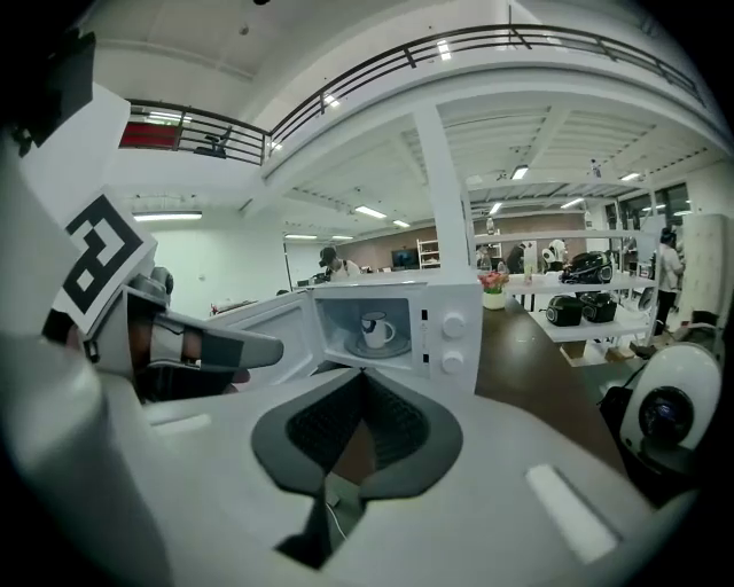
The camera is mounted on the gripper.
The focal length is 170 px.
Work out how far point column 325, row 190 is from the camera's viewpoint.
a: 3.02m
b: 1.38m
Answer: a
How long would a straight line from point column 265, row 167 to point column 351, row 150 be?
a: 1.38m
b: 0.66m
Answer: a
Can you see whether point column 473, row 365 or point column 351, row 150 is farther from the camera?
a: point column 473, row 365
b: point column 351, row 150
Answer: b
